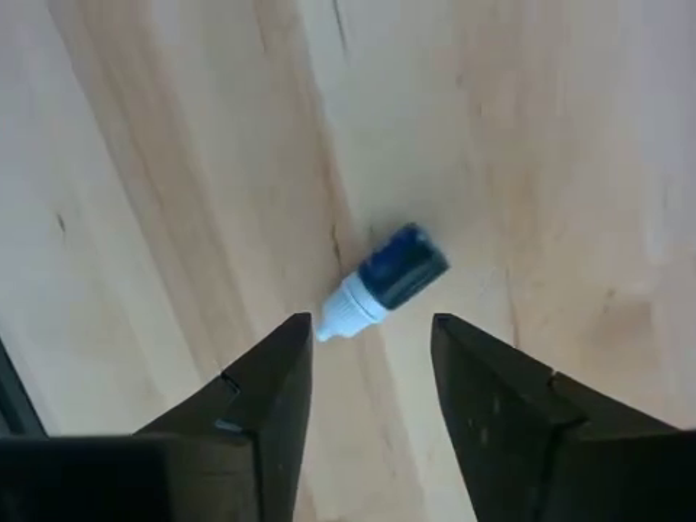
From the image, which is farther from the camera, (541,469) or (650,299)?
(650,299)

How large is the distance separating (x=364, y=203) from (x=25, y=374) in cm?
14.5

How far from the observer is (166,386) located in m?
0.175

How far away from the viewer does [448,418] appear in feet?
0.338

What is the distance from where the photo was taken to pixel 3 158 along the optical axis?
0.154 meters

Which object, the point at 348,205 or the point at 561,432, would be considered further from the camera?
the point at 348,205

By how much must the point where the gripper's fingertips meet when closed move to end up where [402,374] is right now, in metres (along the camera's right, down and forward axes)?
(0.011, 0.022, 0.060)

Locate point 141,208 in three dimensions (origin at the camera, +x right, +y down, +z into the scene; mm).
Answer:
(-69, -18, 157)

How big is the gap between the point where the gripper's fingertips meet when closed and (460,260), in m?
0.059

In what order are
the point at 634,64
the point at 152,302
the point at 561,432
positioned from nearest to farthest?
the point at 561,432, the point at 634,64, the point at 152,302

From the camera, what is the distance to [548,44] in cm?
13.8

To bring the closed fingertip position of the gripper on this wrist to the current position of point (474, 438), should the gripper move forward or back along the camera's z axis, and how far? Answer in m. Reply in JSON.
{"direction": "back", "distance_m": 0.021}

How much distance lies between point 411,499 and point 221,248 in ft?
0.399

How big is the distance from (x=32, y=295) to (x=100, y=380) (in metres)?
0.040

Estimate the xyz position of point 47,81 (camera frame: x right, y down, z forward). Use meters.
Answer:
(-0.096, -0.057, 0.146)

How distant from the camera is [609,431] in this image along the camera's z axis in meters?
0.061

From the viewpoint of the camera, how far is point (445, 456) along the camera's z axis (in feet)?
0.586

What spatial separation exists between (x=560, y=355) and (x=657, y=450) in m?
0.127

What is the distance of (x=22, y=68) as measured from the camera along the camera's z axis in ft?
0.478

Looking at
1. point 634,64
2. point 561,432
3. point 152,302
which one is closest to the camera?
point 561,432

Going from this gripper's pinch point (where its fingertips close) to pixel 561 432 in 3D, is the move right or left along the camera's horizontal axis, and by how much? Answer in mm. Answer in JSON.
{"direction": "right", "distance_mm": 20}

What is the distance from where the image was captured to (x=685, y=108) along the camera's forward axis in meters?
0.141

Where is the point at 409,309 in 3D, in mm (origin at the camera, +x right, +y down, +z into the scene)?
(21, 17, 163)

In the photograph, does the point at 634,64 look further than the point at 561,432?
Yes

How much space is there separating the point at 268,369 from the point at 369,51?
0.104 meters

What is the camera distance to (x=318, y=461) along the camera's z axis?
0.597 ft

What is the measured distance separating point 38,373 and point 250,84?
5.31 inches
